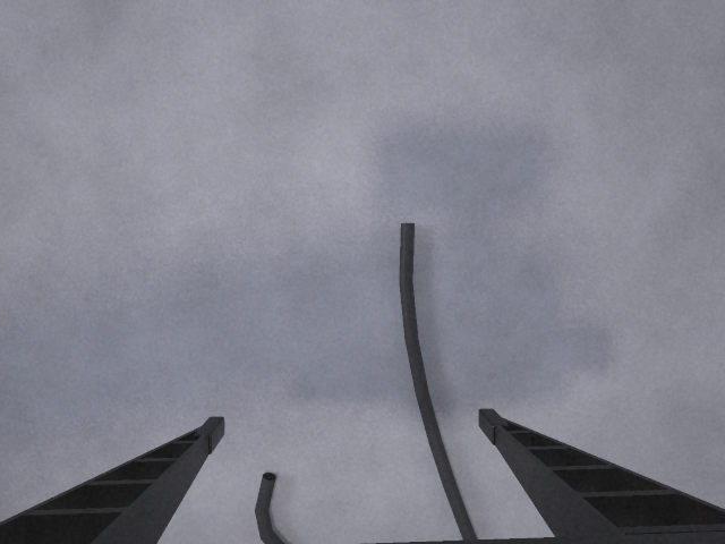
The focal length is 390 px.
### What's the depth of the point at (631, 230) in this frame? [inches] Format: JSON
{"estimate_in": 7.7}

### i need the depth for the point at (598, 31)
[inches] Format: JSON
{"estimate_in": 7.6}

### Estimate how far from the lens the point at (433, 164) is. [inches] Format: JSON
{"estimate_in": 7.6}

